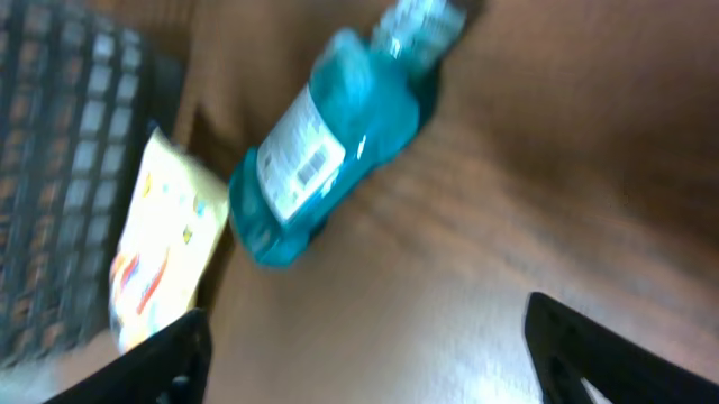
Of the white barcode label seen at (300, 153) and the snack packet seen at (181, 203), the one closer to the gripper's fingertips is the white barcode label.
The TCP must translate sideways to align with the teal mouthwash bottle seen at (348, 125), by 0.4 cm to the left.
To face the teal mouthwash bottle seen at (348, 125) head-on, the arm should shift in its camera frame up.
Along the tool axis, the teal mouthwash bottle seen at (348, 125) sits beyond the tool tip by 10.5 cm.
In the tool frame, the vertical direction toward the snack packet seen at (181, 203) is down.
